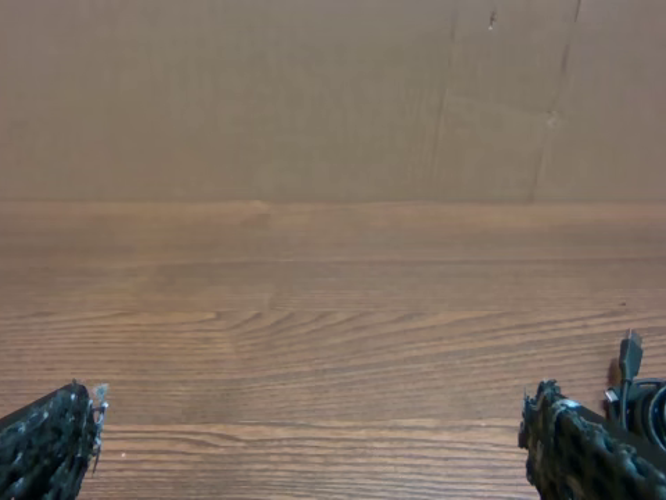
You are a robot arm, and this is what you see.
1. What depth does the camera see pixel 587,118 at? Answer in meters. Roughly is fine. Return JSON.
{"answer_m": 0.59}
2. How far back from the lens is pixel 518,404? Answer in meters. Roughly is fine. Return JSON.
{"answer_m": 0.32}
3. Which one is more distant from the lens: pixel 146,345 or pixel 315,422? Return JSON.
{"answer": "pixel 146,345"}
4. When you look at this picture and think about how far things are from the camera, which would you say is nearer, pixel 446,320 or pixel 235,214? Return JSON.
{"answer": "pixel 446,320"}
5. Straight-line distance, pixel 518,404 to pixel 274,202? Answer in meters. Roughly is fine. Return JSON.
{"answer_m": 0.41}
